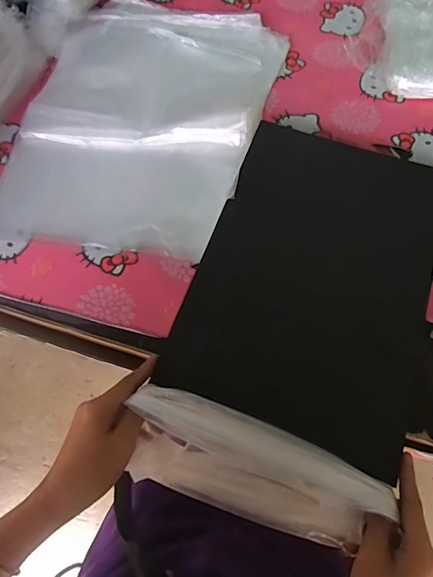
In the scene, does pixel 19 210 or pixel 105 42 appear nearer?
pixel 19 210

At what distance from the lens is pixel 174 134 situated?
56.9 cm

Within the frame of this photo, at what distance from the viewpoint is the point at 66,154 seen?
0.575 metres

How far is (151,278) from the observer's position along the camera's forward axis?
0.500 m

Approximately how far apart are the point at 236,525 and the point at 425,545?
0.227 meters

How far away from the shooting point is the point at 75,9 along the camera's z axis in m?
0.614

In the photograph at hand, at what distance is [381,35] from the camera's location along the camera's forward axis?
0.611m

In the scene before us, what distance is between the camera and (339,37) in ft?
2.143

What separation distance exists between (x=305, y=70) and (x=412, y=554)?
0.626 metres

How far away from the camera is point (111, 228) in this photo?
53.2 cm

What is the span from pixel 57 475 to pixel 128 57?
0.590m

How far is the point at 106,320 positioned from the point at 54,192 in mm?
199

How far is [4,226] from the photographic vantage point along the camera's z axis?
0.545 meters

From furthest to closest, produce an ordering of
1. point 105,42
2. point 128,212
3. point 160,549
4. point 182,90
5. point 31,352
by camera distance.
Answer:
point 31,352 > point 105,42 > point 182,90 > point 128,212 > point 160,549

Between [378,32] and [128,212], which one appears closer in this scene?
[128,212]

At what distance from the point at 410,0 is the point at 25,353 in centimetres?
140.3

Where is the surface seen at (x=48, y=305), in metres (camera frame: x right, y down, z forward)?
(-0.198, 0.019, 0.500)

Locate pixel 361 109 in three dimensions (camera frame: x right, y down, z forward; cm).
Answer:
(21.2, -26.1, 59.0)

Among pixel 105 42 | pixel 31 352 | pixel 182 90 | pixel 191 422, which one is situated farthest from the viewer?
pixel 31 352

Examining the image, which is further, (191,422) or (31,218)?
(31,218)

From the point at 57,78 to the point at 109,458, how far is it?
56.7 cm

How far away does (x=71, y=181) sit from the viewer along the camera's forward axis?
1.838ft

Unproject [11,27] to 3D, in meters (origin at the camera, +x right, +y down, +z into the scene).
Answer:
(-0.260, -0.333, 0.534)
